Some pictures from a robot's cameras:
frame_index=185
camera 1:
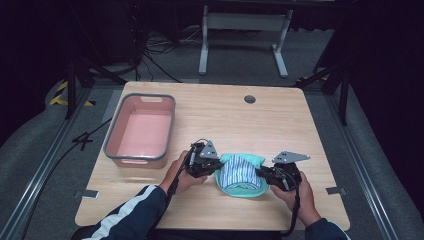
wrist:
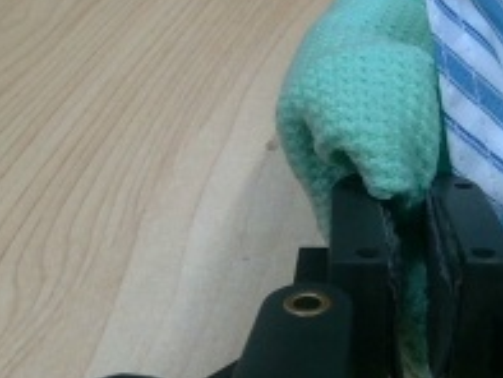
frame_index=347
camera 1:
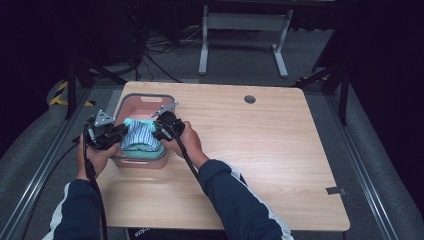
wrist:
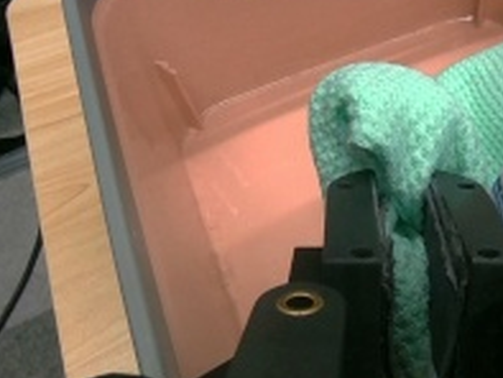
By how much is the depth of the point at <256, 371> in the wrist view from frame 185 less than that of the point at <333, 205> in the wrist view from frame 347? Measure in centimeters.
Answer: 3.3 centimetres
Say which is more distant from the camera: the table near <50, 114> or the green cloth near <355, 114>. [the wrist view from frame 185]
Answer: the table
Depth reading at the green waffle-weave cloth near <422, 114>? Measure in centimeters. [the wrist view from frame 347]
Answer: 10.2 centimetres
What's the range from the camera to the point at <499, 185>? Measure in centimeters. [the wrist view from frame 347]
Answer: 10.3 centimetres
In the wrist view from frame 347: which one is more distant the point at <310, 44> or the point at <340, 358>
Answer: the point at <310, 44>
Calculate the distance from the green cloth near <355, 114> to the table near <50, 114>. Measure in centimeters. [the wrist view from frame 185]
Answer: 14.6 centimetres
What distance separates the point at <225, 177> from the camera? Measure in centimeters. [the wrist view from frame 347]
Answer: 24.9 centimetres
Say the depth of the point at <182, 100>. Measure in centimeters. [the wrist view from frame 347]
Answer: 25.9 centimetres
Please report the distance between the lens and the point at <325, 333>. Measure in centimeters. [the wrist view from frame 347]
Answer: 6.6 centimetres
